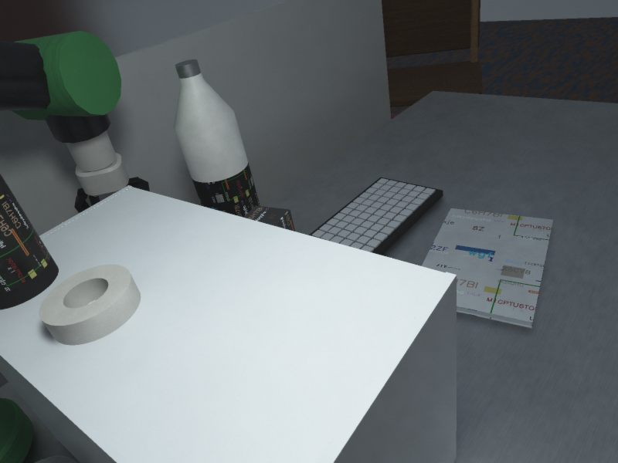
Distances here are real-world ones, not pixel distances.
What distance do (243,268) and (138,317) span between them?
0.083 metres

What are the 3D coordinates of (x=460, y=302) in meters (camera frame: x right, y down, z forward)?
(0.190, 0.089, 0.569)

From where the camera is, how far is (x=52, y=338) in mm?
321

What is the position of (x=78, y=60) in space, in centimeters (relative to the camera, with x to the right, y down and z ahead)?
(-26.6, -19.8, 52.4)

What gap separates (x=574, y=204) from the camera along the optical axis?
0.710m

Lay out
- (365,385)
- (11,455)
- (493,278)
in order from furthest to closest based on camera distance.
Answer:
(493,278)
(11,455)
(365,385)

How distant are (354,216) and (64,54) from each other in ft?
1.536

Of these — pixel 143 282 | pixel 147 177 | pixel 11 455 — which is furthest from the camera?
pixel 147 177

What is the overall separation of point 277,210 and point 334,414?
29.0cm

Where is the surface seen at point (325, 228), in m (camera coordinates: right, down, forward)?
(0.027, -0.004, 0.749)

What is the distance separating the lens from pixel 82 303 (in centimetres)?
34.4

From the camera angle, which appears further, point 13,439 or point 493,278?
point 493,278

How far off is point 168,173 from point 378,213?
0.418m

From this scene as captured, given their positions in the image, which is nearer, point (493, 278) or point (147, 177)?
point (493, 278)

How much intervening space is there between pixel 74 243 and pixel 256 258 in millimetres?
197

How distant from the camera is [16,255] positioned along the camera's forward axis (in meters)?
0.351

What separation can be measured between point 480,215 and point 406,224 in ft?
0.376

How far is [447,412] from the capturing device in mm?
360

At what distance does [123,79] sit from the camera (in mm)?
772

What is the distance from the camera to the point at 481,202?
76.1cm

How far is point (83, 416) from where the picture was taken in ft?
0.851

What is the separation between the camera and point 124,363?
28.8 centimetres

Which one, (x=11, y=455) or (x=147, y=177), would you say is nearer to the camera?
(x=11, y=455)
